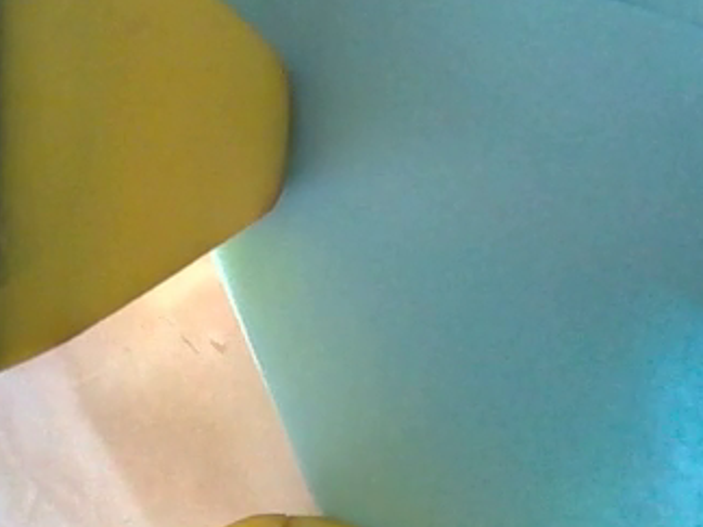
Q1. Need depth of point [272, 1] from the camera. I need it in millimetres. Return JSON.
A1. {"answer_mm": 87}

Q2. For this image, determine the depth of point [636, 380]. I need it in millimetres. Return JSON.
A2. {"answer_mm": 76}

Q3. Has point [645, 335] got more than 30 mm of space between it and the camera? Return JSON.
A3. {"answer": true}

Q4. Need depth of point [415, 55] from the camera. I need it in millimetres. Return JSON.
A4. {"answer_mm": 80}

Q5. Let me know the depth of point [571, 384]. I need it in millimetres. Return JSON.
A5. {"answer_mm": 79}

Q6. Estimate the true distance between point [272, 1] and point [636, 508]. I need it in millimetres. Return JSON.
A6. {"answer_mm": 60}

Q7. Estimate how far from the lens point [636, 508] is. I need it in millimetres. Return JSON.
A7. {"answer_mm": 78}

